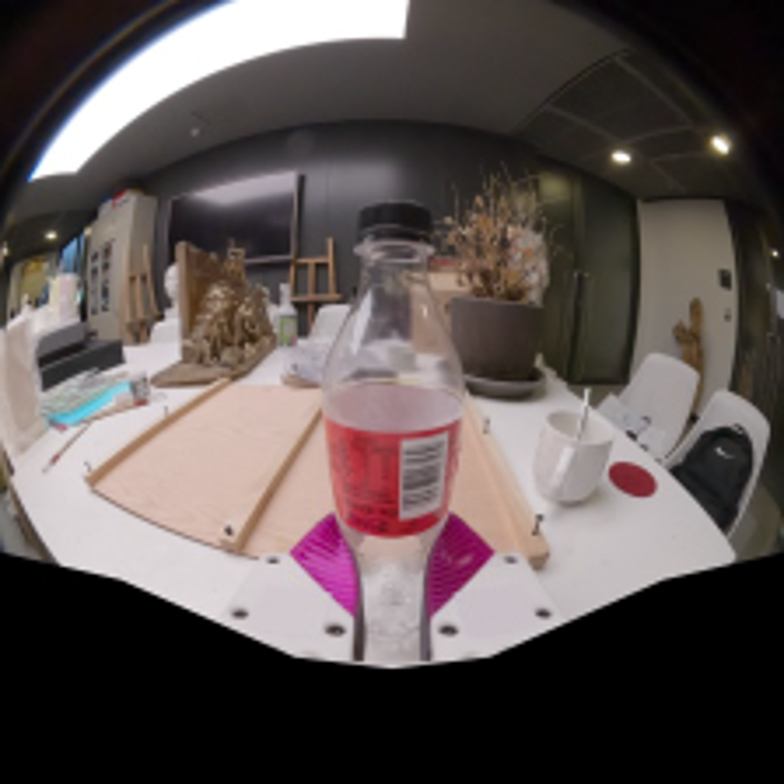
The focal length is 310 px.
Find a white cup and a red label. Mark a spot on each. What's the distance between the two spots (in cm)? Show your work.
White cup: at (565, 470), depth ≈ 25.5 cm
Red label: at (383, 484), depth ≈ 9.4 cm
Difference in the image plane ≈ 17.5 cm
Depth difference = 25.5 − 9.4 = 16.1 cm
Distance = √(difference in the image plane² + depth difference²) = √(17.5² + 16.1²) = 23.8 cm
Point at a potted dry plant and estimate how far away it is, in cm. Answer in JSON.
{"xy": [502, 239], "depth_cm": 66.7}
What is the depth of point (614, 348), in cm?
309.4
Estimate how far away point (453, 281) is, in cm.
92.9
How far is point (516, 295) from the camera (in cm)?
62.3
